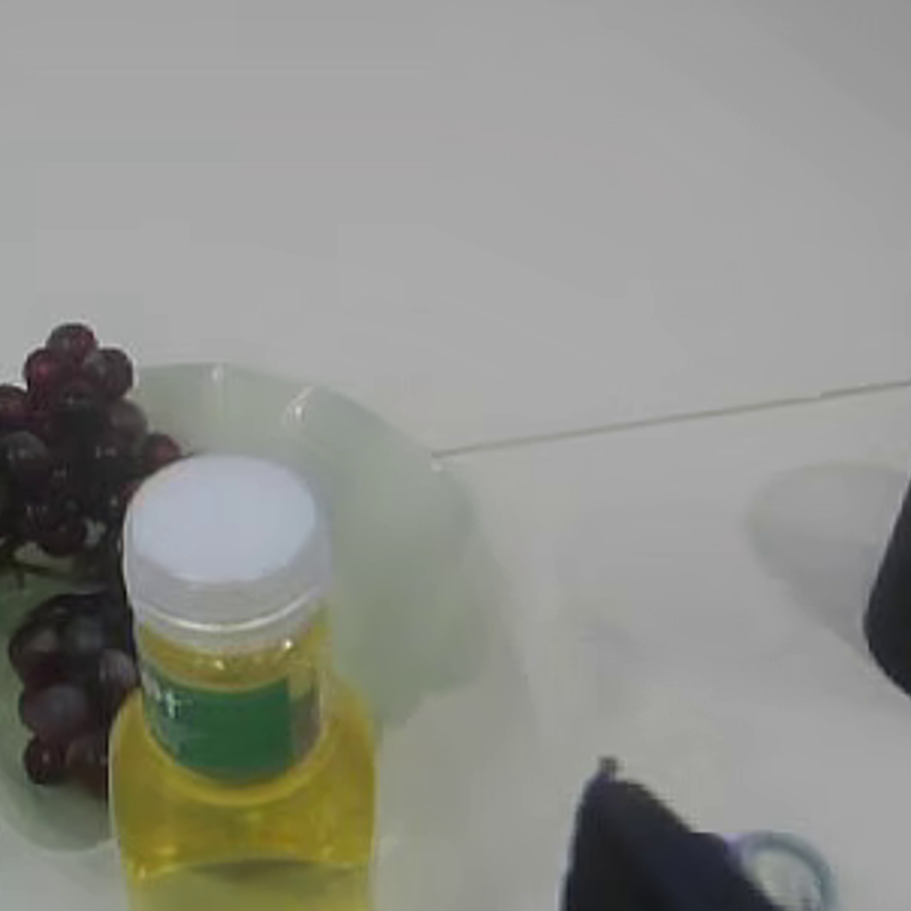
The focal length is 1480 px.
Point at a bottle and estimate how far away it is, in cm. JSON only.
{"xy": [245, 746], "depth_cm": 30.6}
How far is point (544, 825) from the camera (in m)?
0.470
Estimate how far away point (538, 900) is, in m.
0.451
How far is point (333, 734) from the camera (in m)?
0.325
